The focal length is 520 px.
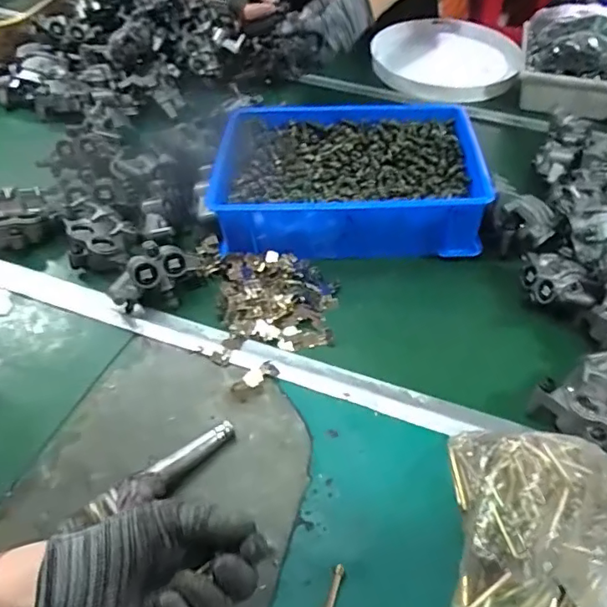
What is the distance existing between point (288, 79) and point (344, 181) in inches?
18.28

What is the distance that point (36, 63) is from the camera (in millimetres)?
997

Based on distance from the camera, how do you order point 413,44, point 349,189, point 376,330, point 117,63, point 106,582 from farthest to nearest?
point 413,44 > point 117,63 > point 349,189 > point 376,330 > point 106,582

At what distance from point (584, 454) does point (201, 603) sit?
0.31m

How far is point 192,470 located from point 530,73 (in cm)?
87.0

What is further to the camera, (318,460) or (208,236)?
(208,236)

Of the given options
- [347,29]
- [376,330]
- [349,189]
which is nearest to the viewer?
[376,330]

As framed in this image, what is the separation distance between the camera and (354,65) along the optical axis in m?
1.21

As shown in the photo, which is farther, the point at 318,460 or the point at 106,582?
the point at 318,460

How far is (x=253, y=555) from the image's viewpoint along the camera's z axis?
1.127 ft

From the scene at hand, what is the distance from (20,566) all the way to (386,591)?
0.26m

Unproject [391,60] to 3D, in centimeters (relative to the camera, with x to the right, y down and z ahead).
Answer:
(19.6, -53.1, 112.7)

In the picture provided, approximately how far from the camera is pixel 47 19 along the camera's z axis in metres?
1.01

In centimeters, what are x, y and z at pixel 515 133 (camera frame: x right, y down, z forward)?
(43.9, -35.2, 103.5)

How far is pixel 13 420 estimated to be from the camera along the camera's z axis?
554 mm

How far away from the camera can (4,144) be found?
93.9 centimetres

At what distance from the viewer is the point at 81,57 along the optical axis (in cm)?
100.4

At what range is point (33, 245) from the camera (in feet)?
2.40

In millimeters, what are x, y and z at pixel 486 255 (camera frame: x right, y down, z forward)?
(245, -64, 673)

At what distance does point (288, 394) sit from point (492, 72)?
1.02m

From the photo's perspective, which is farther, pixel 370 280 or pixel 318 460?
pixel 370 280

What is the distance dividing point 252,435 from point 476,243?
379 mm

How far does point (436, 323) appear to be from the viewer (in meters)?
0.65
